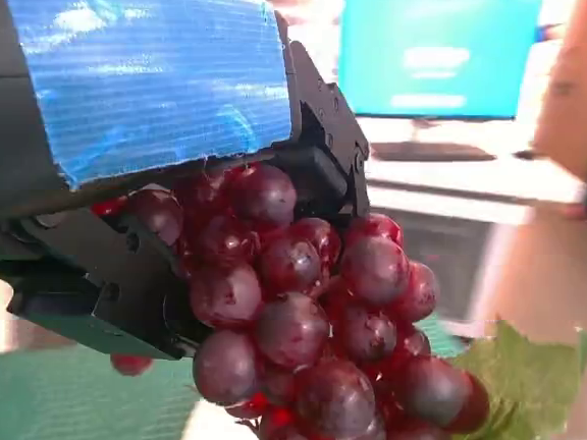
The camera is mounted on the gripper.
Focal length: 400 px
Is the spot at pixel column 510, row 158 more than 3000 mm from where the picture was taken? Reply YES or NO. NO
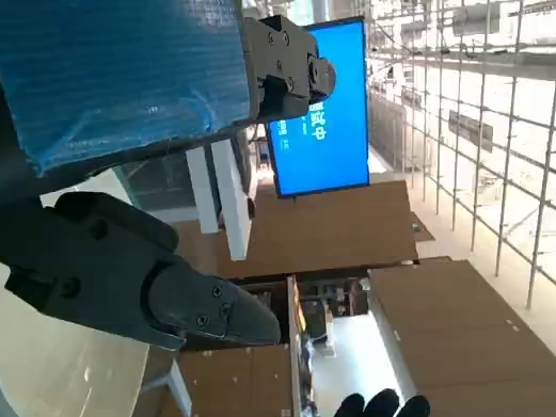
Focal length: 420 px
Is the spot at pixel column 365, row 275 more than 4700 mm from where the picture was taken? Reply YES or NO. NO
